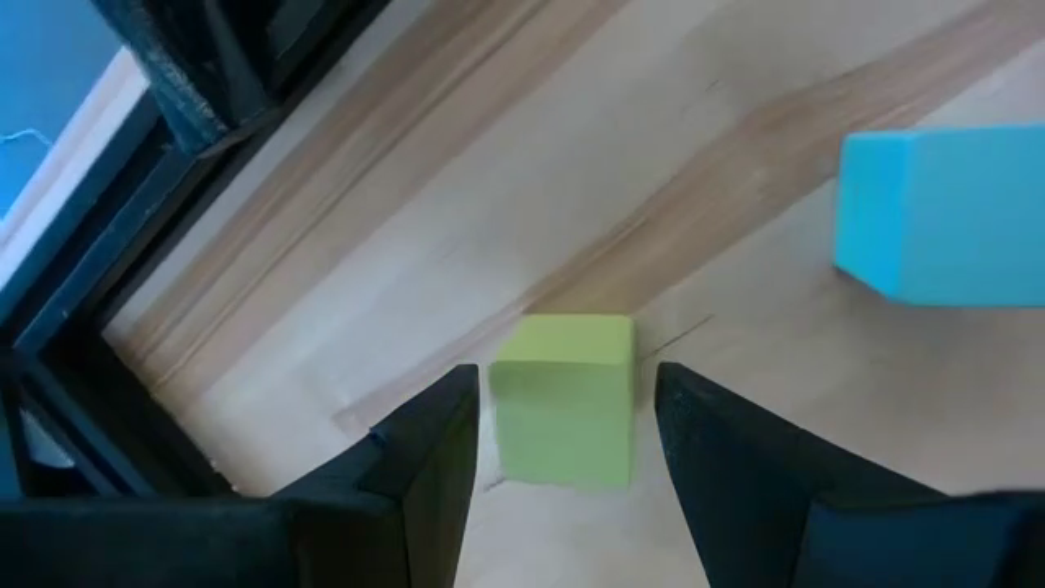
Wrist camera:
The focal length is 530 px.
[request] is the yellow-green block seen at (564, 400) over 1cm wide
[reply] Yes.
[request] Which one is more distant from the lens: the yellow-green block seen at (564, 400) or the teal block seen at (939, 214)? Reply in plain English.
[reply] Given the yellow-green block seen at (564, 400) and the teal block seen at (939, 214), the farther one from the lens is the yellow-green block.
